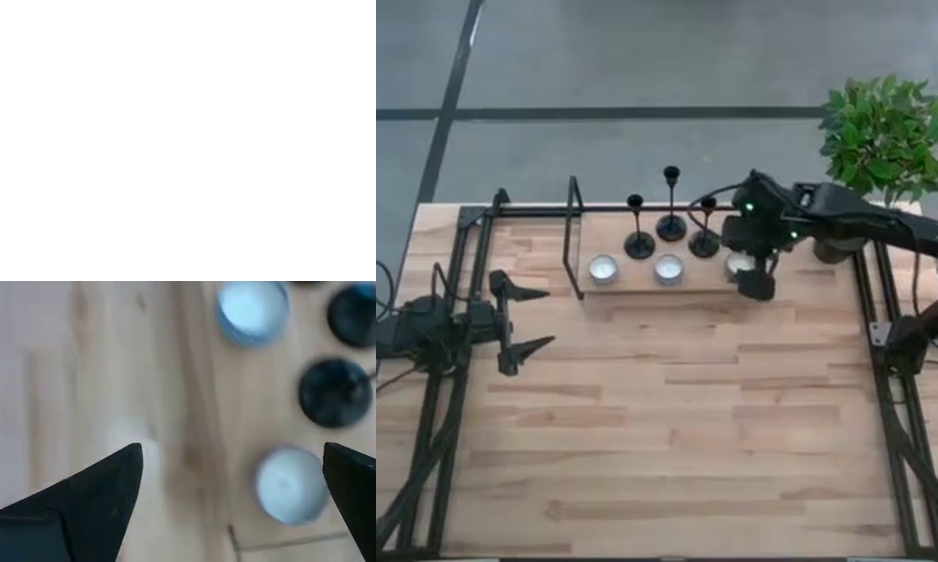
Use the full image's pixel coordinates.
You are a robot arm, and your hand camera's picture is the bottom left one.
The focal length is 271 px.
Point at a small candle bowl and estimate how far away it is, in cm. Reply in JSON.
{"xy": [286, 482], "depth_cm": 22.6}
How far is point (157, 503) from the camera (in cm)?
27.4
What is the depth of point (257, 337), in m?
0.220
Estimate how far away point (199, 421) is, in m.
0.286
